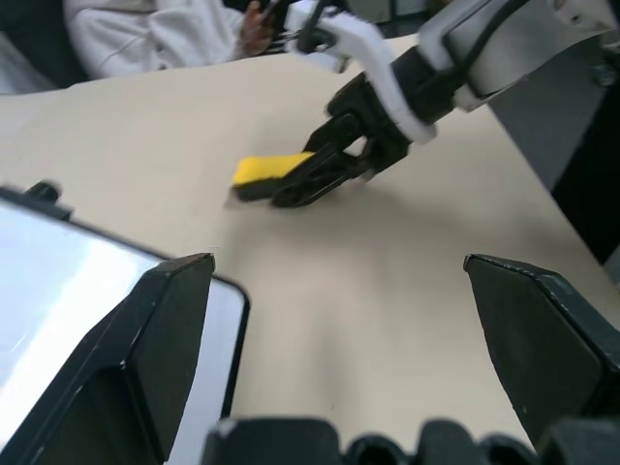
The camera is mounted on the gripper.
What's the depth to the eraser at (270, 170)? Measure in cm. Answer: about 29.6 cm
am i right that the spot at pixel (112, 44) is further from camera than the spot at pixel (383, 334)
Reply YES or NO. Answer: YES
Answer this for the image: the spot at pixel (136, 30) closer to the camera than the spot at pixel (316, 180)? Reply YES or NO. Answer: NO
Which is the more faraway one, the spot at pixel (145, 311) or the spot at pixel (345, 328)? Answer: the spot at pixel (345, 328)
Distance of the spot at pixel (527, 417) from the lens? Measure in cm. Answer: about 7.5 cm
Checking: how far is the spot at pixel (316, 180) from the eraser at (270, 170)? Measure in cm. Answer: about 4.2 cm
what is distance between the spot at pixel (136, 30) and the spot at pixel (383, 334)
Measure in cm. Answer: about 79.9 cm
How far is it from the spot at pixel (112, 44) over to the spot at pixel (345, 328)? Measure in cm. Answer: about 78.9 cm
